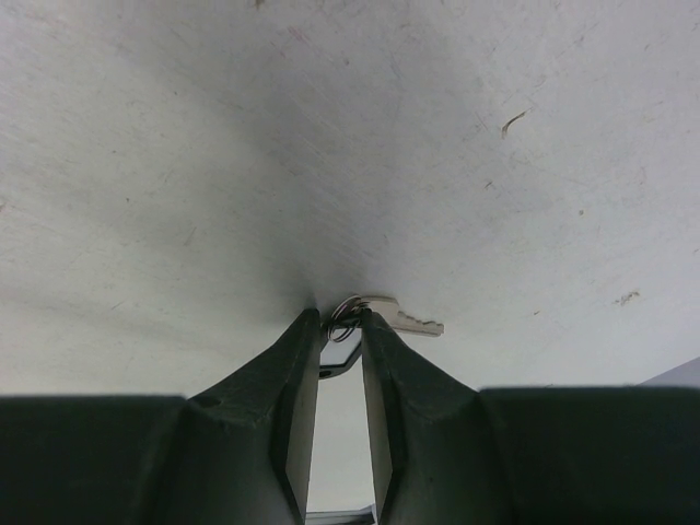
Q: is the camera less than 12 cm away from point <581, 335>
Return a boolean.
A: False
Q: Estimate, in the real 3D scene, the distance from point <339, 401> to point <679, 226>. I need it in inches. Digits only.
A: 6.5
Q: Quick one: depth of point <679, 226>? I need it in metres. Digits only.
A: 0.164
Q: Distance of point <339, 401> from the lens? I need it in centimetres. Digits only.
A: 21.5
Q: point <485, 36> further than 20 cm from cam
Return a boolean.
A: False
